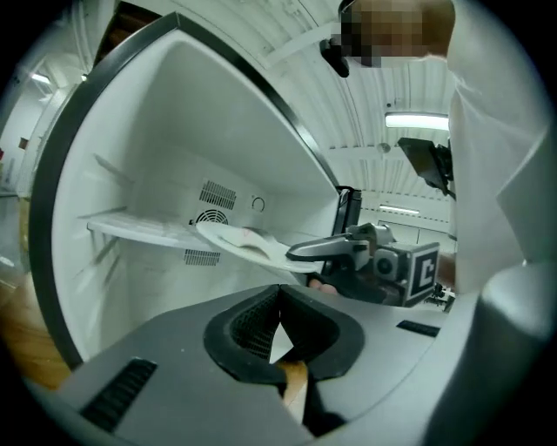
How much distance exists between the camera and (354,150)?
386.0 centimetres

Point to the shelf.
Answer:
(130, 229)
